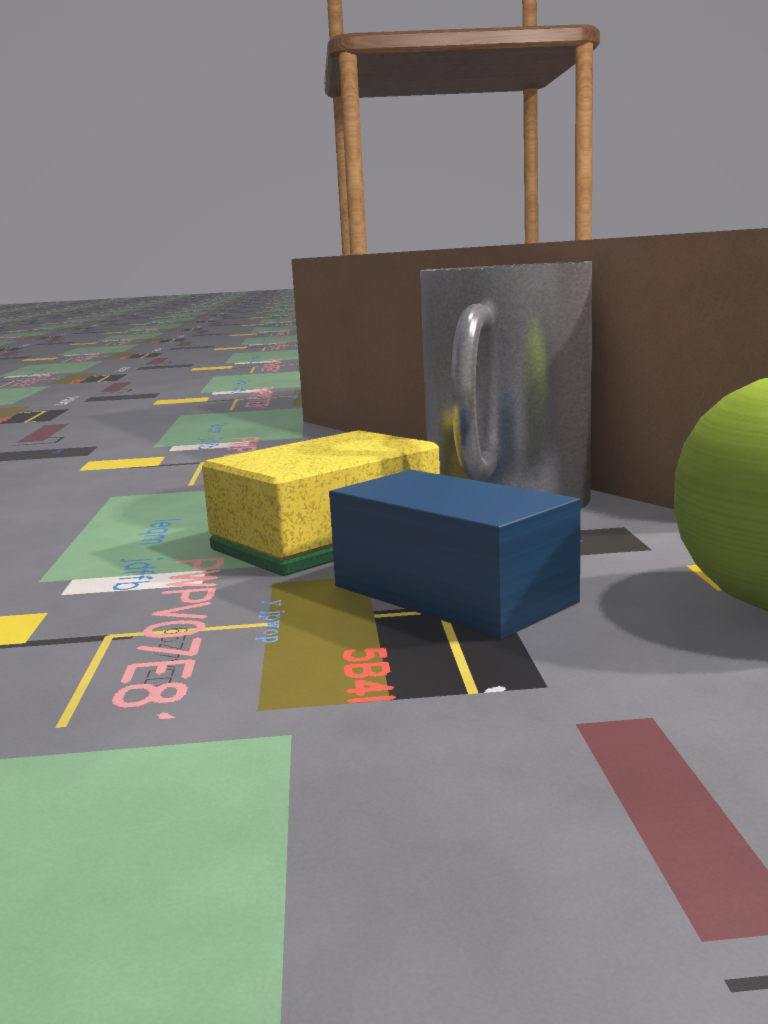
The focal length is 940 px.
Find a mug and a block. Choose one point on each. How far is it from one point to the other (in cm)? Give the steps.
Mug: pixel (511, 374), depth: about 40.2 cm
Block: pixel (458, 549), depth: about 29.5 cm
Difference across the image: about 7.7 cm
Depth difference = 40.2 - 29.5 = 10.7 cm
Distance = sqrt(difference across the image^2 + depth difference^2) = sqrt(7.7^2 + 10.7^2) = 13.2 cm
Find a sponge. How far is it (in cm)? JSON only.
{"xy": [291, 494], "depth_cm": 35.5}
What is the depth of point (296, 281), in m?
0.682
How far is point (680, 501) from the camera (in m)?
0.295
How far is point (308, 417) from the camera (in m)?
0.705
